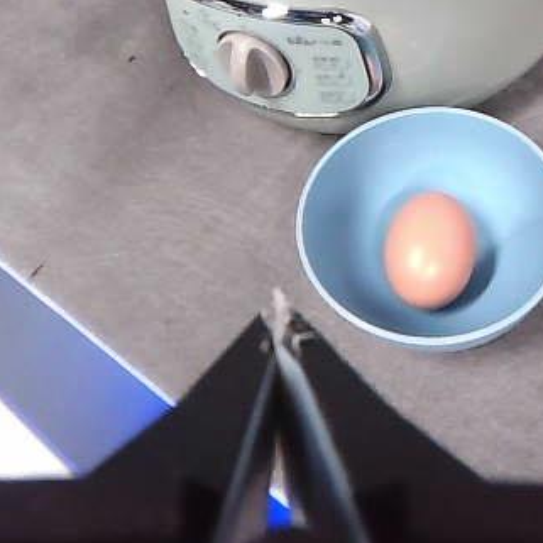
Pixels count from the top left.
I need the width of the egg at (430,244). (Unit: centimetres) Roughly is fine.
4 cm
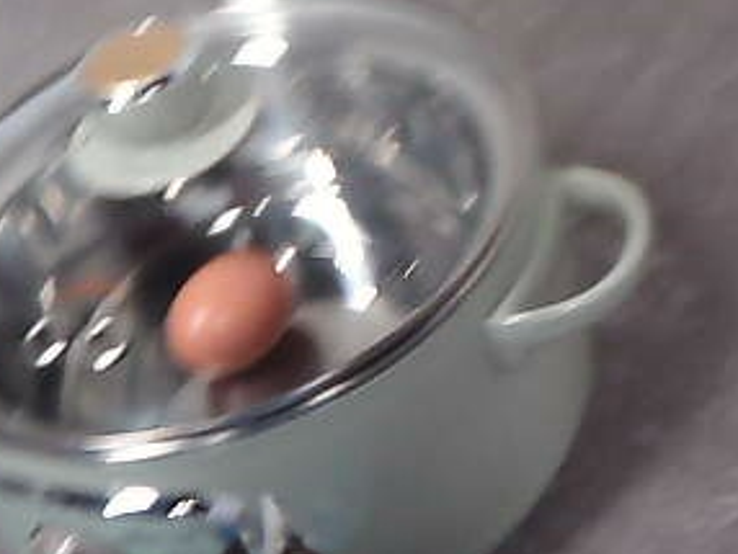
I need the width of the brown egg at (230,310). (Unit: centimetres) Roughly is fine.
5 cm
